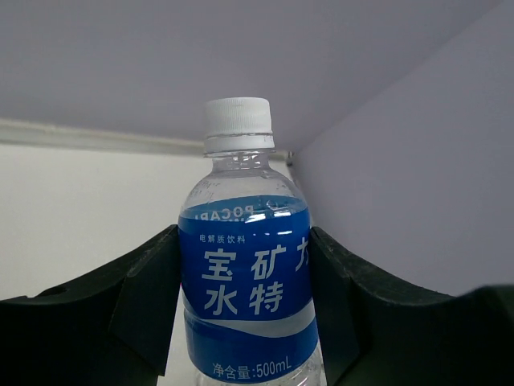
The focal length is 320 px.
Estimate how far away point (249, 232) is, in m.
0.109
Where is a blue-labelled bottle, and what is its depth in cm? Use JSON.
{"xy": [252, 331], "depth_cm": 11.3}
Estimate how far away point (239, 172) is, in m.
0.131
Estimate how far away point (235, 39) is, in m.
0.435
